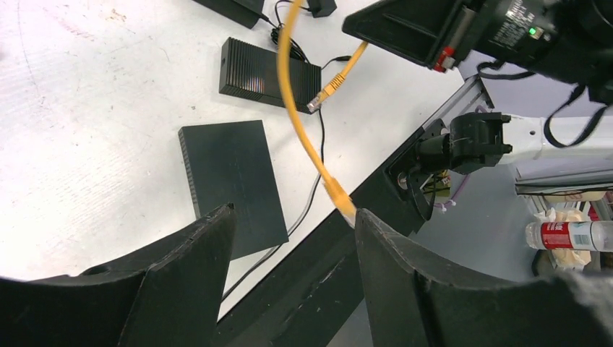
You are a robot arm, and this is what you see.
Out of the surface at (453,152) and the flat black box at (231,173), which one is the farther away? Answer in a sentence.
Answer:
That's the surface at (453,152).
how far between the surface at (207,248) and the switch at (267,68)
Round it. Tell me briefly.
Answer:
34 cm or so.
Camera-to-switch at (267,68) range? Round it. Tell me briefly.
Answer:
Looks like 41 cm.
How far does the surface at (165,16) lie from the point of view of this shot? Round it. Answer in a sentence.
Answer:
It's roughly 38 cm from the lens.
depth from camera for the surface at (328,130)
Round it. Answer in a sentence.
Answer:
I'd say 48 cm.
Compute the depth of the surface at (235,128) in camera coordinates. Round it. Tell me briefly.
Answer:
Approximately 38 cm.
